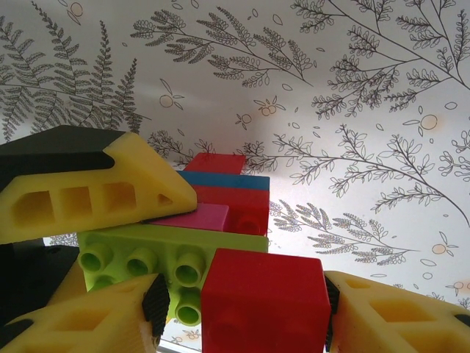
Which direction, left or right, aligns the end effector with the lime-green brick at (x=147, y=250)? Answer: left
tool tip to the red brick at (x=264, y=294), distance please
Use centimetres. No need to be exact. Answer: 2 cm
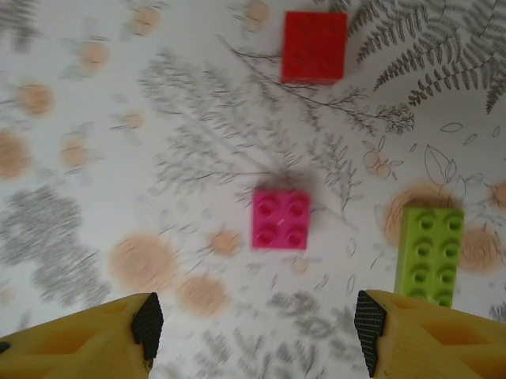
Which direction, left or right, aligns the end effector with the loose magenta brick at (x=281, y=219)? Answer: right
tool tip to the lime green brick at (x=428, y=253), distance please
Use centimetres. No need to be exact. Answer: 13 cm
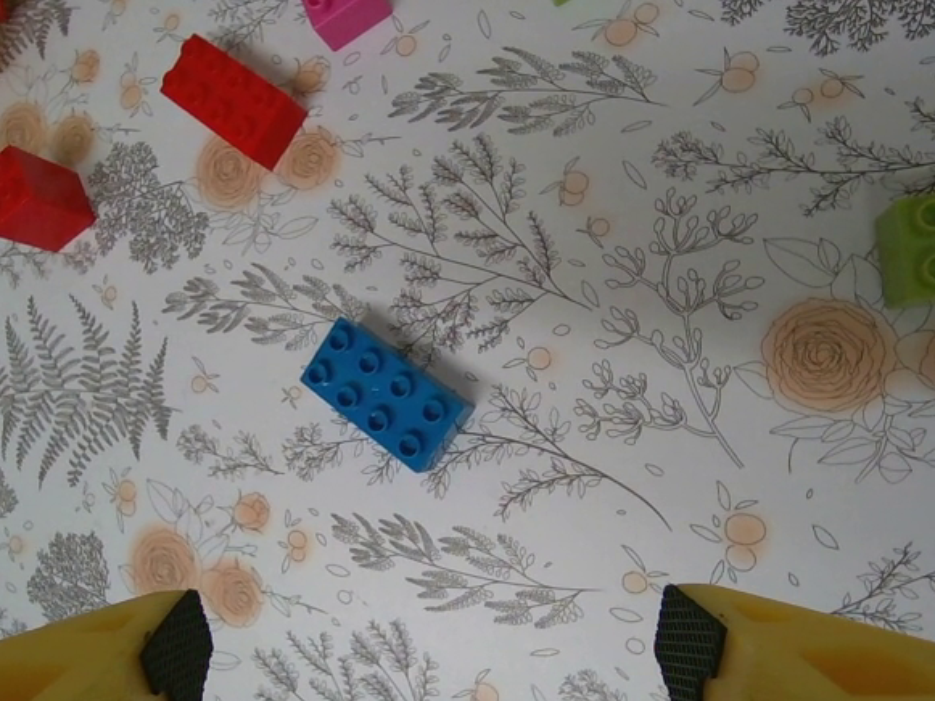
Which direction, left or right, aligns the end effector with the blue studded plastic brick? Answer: left
